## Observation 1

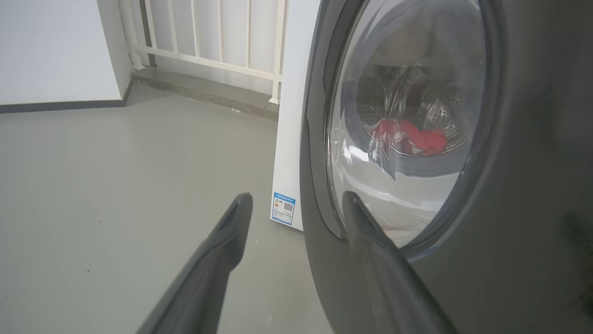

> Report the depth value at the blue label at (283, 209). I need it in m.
0.686
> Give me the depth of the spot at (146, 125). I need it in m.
1.191
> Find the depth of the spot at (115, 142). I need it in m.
1.044
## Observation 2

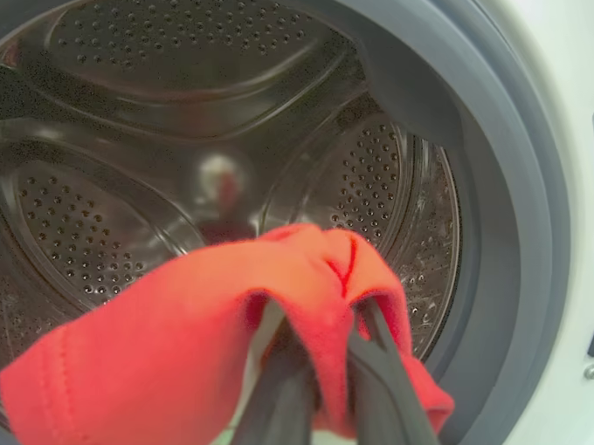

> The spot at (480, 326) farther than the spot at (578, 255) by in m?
0.031
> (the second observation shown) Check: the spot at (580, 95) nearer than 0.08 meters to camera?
No
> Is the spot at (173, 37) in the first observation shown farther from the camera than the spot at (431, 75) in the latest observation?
Yes
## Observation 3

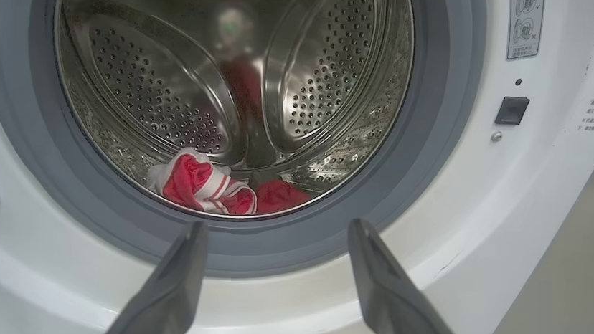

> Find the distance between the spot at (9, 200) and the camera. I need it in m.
0.248
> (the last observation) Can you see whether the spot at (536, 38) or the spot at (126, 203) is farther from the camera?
spot at (126, 203)
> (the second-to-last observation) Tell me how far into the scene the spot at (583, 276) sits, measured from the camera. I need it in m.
0.197
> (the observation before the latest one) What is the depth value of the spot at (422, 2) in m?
0.139
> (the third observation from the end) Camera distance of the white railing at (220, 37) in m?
1.265
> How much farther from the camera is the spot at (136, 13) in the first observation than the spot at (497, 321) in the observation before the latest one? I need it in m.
1.113
